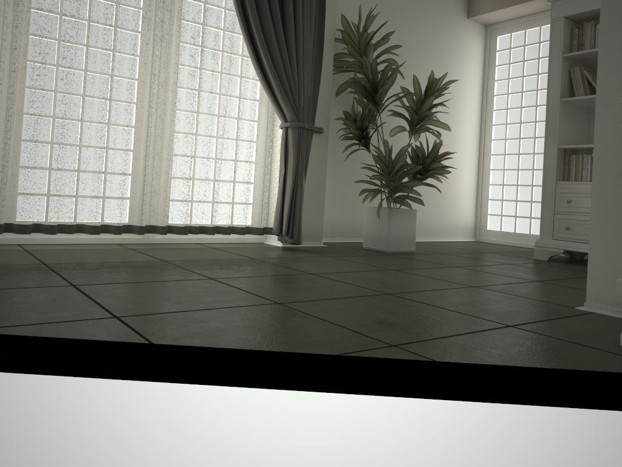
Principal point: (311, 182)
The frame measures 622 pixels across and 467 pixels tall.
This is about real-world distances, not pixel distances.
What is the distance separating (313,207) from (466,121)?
8.35 ft

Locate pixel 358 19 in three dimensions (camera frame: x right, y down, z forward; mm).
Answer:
(413, -1416, 4647)

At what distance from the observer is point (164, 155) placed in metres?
3.63

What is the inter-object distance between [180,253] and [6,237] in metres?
1.07

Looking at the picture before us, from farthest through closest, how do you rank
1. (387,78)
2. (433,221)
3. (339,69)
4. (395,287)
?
(433,221)
(339,69)
(387,78)
(395,287)

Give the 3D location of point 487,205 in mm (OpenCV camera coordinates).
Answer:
(2004, 262, 6091)

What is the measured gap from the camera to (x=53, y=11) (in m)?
3.17

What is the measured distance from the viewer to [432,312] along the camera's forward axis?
206 cm

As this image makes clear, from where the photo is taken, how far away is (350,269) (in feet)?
10.4

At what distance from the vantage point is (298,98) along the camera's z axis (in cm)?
400

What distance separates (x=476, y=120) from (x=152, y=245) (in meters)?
4.01

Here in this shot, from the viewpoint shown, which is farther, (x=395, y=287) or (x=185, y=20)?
(x=185, y=20)

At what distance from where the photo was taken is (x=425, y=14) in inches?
222

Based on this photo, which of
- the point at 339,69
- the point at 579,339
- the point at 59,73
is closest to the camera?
the point at 579,339

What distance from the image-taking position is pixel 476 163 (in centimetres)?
618

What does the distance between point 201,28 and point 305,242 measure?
6.04ft

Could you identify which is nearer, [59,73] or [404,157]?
[59,73]

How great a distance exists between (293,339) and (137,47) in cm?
262

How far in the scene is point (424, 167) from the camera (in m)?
4.46

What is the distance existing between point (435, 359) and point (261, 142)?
2818mm

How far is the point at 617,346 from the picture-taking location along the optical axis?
1.71 m

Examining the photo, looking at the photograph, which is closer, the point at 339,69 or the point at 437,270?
the point at 437,270

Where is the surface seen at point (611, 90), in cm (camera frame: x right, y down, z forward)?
(129, -40, 230)
